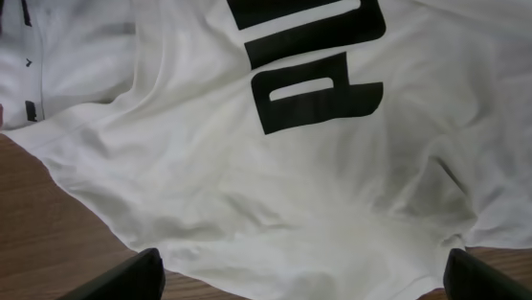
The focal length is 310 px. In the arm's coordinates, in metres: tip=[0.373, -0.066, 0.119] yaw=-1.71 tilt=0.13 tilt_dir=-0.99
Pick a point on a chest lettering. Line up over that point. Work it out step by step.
Chest lettering: pixel (306, 67)
Spot straight below the gripper: (287, 134)
Error right in the picture ≈ 0.013 m
Error up in the picture ≈ 0.045 m
Picture right, in the arm's axes = (cos(yaw), sin(yaw)) = (cos(-1.71), sin(-1.71)) = (-0.139, -0.990)
Picture up, in the arm's axes = (-sin(yaw), cos(yaw)) = (0.990, -0.139)
Move = error right * picture right + error up * picture up = 0.013 * (-0.139, -0.990) + 0.045 * (0.990, -0.139) = (0.043, -0.019) m
New position = tip + move = (0.373, -0.066) + (0.043, -0.019) = (0.416, -0.085) m
Distance to move = sqrt(0.043^2 + (-0.019)^2) = 0.047 m
Already lined up (within 0.02 m)? 0.047 >= 0.02, so no
